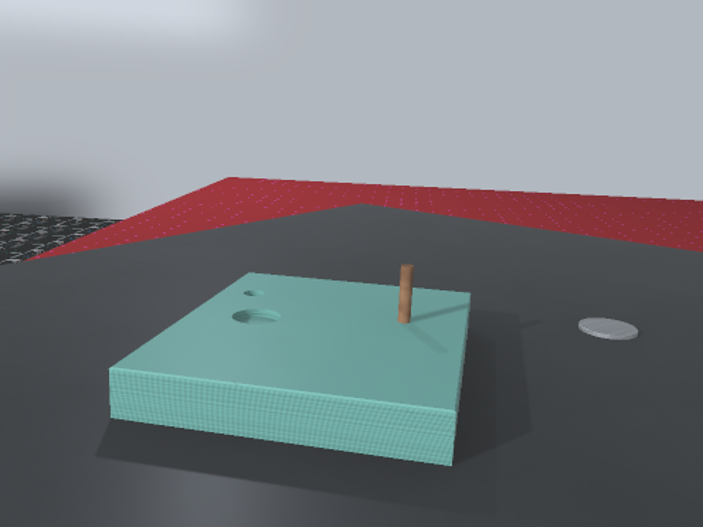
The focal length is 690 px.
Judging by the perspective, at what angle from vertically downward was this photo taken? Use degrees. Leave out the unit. 77
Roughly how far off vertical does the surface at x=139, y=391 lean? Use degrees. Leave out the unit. 0
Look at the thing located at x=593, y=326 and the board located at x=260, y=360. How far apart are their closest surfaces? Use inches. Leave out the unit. 2.0
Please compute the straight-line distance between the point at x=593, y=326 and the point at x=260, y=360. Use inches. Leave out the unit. 6.7
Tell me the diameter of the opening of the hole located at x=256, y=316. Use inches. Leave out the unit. 0.7
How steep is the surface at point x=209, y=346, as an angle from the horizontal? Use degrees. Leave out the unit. 0
